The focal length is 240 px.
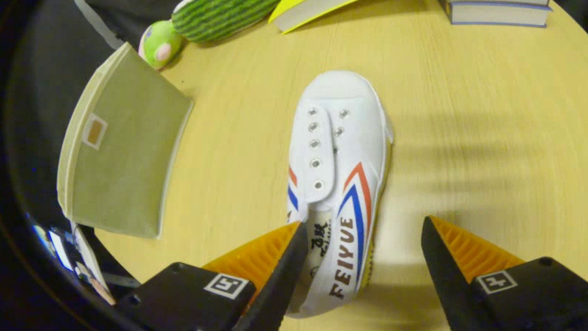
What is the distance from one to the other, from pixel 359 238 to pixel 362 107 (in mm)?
122

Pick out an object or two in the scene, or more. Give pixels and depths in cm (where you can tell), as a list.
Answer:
- white canvas shoe (336, 178): 17.8 cm
- wooden table (516, 142): 14.1 cm
- olive-green fabric storage box (120, 149)
- watermelon-patterned plush (230, 4): 33.3 cm
- small green plush (160, 42)

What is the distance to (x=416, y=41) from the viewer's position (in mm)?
224

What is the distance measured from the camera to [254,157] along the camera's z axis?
0.889 feet

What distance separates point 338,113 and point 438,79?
12.2 centimetres

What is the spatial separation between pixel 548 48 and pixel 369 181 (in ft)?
1.05

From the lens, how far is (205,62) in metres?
0.44

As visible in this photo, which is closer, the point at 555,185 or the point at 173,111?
the point at 555,185

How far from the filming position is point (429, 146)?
18.4 centimetres

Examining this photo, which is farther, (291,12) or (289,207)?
(291,12)

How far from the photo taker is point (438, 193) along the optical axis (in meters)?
0.17

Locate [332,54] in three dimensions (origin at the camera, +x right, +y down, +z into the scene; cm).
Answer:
(4.5, -16.8, 28.1)

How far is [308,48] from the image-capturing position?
1.011 ft

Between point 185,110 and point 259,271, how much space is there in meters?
0.36

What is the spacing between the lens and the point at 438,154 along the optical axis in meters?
0.18

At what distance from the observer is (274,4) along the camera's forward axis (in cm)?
36.0

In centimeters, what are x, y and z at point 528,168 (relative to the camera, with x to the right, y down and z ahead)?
(19.8, 1.5, 13.0)

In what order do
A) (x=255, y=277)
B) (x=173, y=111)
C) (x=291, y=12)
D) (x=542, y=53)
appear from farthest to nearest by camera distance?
(x=173, y=111), (x=291, y=12), (x=542, y=53), (x=255, y=277)
